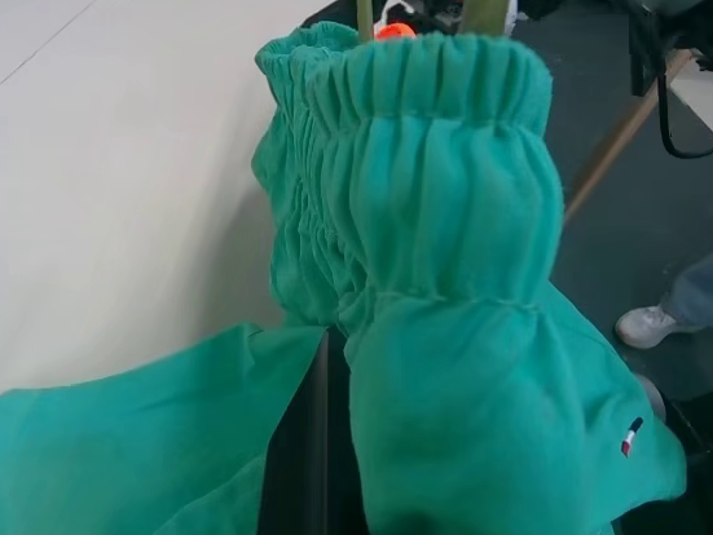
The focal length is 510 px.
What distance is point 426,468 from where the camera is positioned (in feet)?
0.22

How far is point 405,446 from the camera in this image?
0.07m

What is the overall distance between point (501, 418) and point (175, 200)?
26.1 cm

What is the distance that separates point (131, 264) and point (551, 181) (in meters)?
0.24

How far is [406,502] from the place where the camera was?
6.7 cm

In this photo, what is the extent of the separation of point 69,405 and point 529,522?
6.69 inches

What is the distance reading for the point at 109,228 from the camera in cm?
26.7

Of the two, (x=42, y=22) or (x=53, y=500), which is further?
(x=42, y=22)

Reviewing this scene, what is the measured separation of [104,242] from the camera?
26.1 cm

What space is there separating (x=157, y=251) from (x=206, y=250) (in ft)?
0.08

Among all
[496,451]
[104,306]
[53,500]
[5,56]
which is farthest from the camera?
[5,56]

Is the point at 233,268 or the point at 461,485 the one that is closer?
the point at 461,485

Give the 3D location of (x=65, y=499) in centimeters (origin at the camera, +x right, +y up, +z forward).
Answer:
(-9.4, -7.5, 15.7)

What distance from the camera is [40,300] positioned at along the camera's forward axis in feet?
0.77

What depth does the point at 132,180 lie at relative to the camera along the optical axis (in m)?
0.29

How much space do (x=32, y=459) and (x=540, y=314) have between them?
0.573ft

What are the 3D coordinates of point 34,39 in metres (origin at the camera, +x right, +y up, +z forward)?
(-0.231, 0.164, 0.360)

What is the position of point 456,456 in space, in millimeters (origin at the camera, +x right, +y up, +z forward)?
(13, -25, 67)

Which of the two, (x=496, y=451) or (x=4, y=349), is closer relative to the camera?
(x=496, y=451)

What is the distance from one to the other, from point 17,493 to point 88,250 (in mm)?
130

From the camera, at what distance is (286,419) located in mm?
75

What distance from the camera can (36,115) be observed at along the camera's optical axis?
0.31 metres

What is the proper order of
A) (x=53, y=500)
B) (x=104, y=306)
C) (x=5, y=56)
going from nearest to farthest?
1. (x=53, y=500)
2. (x=104, y=306)
3. (x=5, y=56)
